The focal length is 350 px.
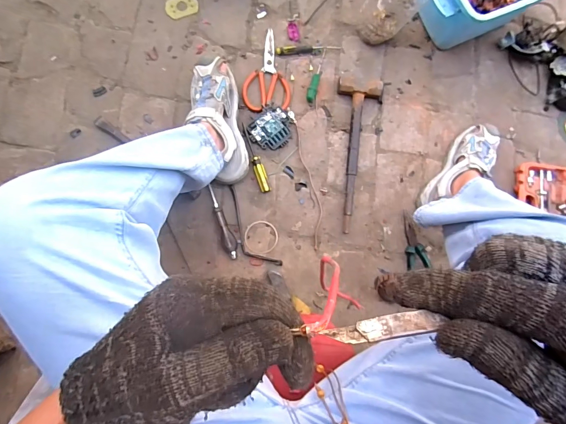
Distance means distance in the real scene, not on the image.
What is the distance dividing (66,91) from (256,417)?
2.517 ft

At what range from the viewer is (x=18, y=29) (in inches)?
30.40

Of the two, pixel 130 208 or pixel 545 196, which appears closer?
pixel 130 208

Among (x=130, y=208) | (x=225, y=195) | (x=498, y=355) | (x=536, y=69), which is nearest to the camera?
(x=498, y=355)

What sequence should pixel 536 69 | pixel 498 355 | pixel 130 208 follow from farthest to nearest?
pixel 536 69
pixel 130 208
pixel 498 355

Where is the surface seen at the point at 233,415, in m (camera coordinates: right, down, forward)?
(-0.058, 0.236, 0.405)

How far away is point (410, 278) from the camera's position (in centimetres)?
18.4

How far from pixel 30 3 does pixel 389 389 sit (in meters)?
1.033

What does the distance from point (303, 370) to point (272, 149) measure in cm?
67.1

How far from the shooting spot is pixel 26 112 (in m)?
0.746

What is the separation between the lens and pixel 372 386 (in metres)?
0.446

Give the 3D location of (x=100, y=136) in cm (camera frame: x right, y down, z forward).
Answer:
(-40.4, -16.7, 77.3)

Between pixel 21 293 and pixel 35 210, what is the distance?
0.263ft

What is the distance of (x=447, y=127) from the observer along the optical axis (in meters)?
0.849

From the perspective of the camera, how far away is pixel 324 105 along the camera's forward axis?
2.711 ft

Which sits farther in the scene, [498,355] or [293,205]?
[293,205]

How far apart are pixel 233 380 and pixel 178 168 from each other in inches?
17.43

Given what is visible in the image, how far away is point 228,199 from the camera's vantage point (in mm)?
781

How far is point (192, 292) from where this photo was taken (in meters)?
0.168

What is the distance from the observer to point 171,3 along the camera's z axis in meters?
0.799

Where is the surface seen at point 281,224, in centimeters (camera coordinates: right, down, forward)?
(-0.3, 2.9, 79.0)

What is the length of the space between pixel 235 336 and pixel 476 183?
25.65 inches

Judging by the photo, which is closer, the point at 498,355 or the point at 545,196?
the point at 498,355
